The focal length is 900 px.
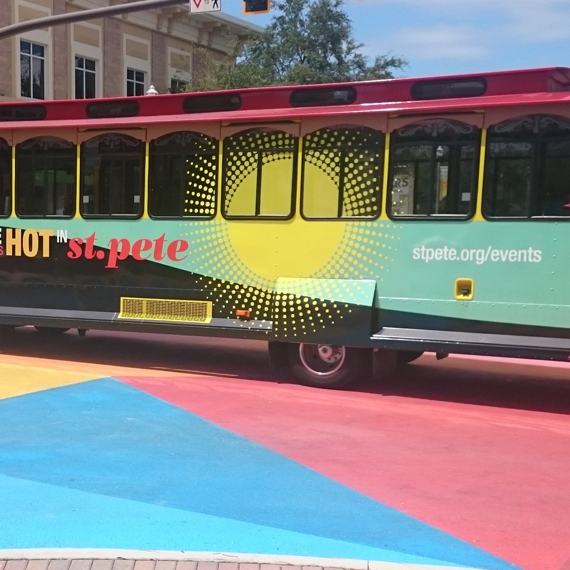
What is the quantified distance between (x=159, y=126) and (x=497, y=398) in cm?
505

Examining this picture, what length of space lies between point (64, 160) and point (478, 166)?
210 inches

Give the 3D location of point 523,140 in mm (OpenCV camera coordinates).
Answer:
(2370, -1433, 8980)

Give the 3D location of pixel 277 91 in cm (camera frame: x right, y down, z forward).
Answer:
(-8, -223, 1037)

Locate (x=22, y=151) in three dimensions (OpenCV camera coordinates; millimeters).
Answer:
(-3465, -1765, 11729)

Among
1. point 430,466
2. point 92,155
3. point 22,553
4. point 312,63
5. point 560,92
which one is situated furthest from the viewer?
point 312,63

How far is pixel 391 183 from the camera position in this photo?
9609 mm

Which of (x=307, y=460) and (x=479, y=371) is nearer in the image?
(x=307, y=460)

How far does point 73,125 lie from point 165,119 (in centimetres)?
137

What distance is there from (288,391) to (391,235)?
2092 mm

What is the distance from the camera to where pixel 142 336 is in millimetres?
14603

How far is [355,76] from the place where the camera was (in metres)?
43.0

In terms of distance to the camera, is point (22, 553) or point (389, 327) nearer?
point (22, 553)

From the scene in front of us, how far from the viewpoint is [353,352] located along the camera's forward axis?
10.1 m

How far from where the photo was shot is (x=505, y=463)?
7233mm

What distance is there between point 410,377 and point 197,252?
3066 millimetres

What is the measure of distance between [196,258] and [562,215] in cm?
423

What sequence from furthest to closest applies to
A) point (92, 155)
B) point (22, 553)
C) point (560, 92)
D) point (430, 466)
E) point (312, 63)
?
point (312, 63) → point (92, 155) → point (560, 92) → point (430, 466) → point (22, 553)

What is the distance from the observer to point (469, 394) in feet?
33.4

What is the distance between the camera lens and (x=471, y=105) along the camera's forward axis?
9.06m

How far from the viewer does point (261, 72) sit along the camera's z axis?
1509 inches

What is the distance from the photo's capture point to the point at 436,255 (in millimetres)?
9400
